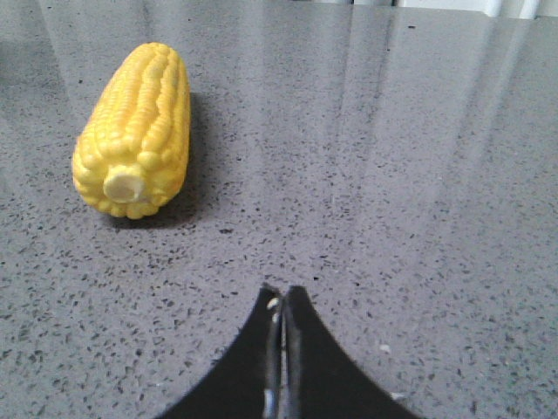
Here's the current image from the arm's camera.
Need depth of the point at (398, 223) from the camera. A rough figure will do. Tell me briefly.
The estimated depth of the point at (398, 223) from the camera is 0.22 metres.
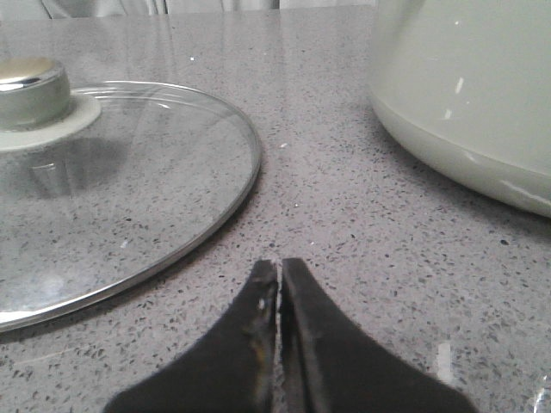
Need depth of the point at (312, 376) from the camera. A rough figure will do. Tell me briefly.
The estimated depth of the point at (312, 376) from the camera is 0.06 metres.
